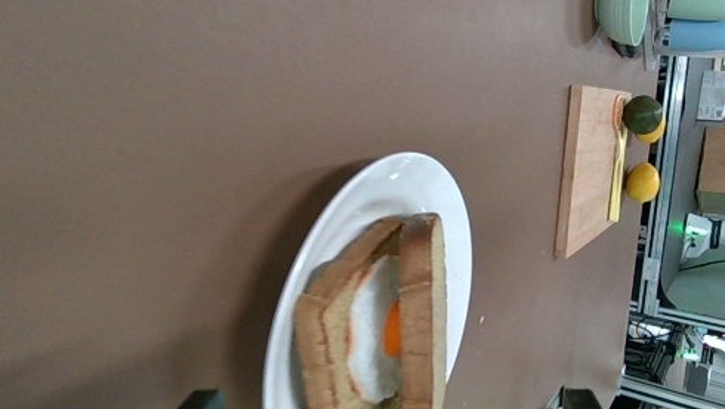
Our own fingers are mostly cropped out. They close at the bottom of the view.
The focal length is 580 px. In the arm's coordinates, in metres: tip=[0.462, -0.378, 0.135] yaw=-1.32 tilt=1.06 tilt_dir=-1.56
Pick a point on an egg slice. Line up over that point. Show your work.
Egg slice: at (375, 334)
Going straight down, the gripper lands at: (105, 291)
Gap right in the picture: about 0.128 m
Gap up in the picture: about -0.077 m
Picture right, in the arm's axes = (cos(yaw), sin(yaw)) = (cos(-1.32), sin(-1.32)) = (0.248, -0.969)
Picture up, in the arm's axes = (-sin(yaw), cos(yaw)) = (0.969, 0.248)
Move = gap right * picture right + gap up * picture up = 0.128 * (0.248, -0.969) + (-0.077) * (0.969, 0.248) = (-0.043, -0.143) m
Goal = tip + move = (0.462, -0.378) + (-0.043, -0.143) = (0.419, -0.521) m
Length of the move = sqrt((-0.043)^2 + (-0.143)^2) = 0.149 m
Lined up before moving (within 0.02 m)? 0.149 >= 0.02, so no
